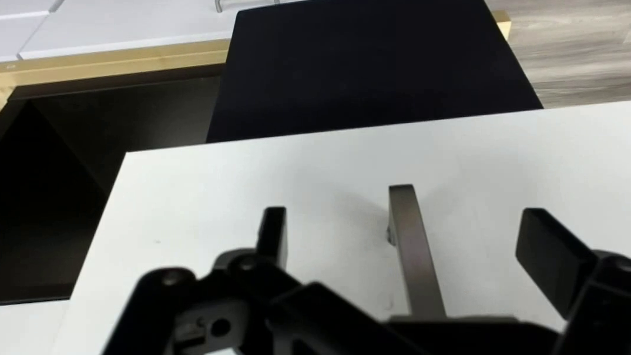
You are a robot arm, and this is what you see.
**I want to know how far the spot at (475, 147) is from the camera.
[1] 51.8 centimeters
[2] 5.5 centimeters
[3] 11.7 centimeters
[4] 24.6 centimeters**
[4] 24.6 centimeters

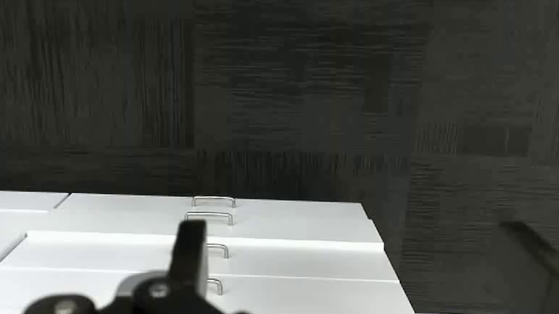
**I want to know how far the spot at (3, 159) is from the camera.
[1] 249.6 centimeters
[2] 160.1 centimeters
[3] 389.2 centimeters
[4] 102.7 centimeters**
[2] 160.1 centimeters

